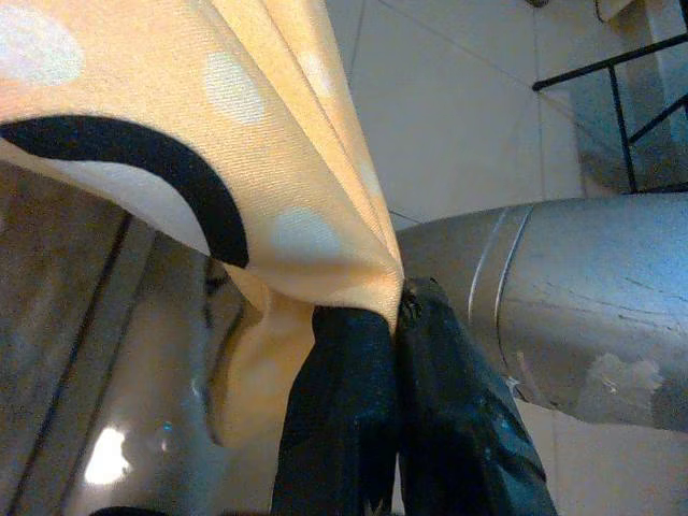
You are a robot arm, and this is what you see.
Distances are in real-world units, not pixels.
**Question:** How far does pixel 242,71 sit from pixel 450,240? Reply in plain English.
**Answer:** About 6.2 inches apart.

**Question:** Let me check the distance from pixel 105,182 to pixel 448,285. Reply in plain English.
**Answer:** Straight line: 6.0 inches.

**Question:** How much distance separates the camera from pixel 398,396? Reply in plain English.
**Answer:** The depth is 2.7 inches.

